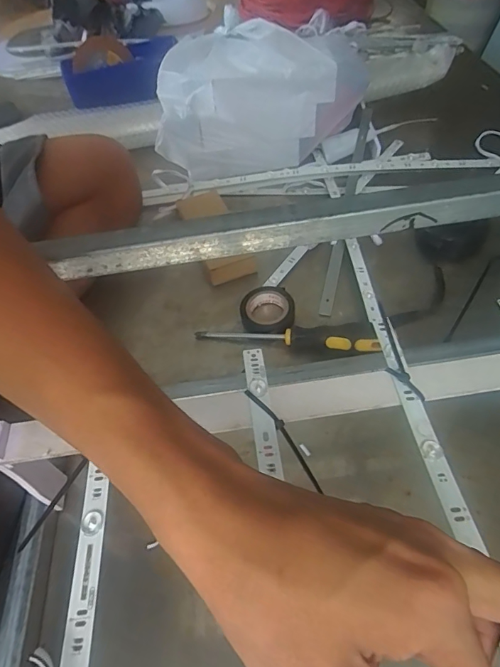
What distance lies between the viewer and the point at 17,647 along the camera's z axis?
29.7cm

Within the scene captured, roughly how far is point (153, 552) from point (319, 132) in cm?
57.4

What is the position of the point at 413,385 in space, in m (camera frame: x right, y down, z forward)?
(0.112, 0.035, 0.294)

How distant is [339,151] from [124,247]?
48.7cm

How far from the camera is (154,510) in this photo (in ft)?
0.525

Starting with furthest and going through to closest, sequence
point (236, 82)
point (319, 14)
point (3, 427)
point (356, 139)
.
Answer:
point (319, 14) > point (356, 139) > point (236, 82) > point (3, 427)

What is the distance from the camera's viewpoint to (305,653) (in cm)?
13.3

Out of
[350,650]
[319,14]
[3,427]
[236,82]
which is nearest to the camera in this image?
[350,650]

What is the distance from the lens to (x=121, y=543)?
347 mm

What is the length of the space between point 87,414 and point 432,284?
429 millimetres

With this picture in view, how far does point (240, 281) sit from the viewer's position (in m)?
0.529

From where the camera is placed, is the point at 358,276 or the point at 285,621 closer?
the point at 285,621

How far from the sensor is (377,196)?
0.903ft

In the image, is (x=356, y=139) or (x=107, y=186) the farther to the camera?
(x=356, y=139)

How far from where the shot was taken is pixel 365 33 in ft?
2.541

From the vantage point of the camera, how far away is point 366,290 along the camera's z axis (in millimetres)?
470

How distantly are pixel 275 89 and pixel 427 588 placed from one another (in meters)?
0.590

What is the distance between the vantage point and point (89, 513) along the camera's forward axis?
26.1 centimetres

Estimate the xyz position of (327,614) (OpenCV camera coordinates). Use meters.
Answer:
(0.024, 0.088, 0.135)

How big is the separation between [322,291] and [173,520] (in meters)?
0.375

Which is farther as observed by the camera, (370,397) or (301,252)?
(301,252)

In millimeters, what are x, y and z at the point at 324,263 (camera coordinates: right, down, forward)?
(92, -86, 528)

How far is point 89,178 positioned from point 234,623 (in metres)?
0.499
